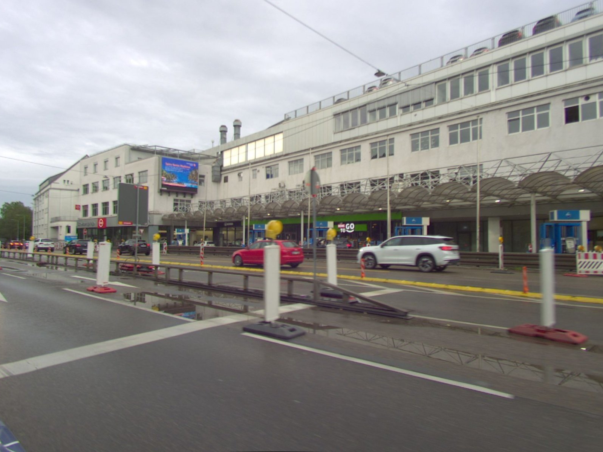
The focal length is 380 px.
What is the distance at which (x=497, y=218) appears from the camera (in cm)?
3107

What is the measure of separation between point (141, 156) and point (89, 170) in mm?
13859

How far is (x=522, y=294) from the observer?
1006 centimetres

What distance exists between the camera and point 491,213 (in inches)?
1223

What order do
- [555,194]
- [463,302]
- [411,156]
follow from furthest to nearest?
[411,156] > [555,194] > [463,302]

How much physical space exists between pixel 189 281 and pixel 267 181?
130ft

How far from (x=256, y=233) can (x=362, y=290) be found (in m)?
30.6

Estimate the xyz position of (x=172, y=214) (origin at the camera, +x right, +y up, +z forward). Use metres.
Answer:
(-19.34, 1.73, 55.36)

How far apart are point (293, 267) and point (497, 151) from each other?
73.7 feet

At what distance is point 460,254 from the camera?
16.0 meters

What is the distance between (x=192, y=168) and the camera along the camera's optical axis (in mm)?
56475

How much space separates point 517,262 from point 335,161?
1021 inches

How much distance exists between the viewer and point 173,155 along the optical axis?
61911 mm

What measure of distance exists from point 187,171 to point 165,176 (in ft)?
11.9

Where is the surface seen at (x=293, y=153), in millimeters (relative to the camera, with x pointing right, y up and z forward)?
(-1096, 9008, 48218)

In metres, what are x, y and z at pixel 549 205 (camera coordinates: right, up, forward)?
(17.79, 1.41, 28.27)

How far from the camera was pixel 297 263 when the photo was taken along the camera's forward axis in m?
17.3

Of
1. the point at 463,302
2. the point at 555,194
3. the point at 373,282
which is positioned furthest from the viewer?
the point at 555,194

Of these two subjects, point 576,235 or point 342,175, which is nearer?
point 576,235

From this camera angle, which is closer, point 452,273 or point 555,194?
point 452,273

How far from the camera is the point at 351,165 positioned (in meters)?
41.6

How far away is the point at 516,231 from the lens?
35184 mm
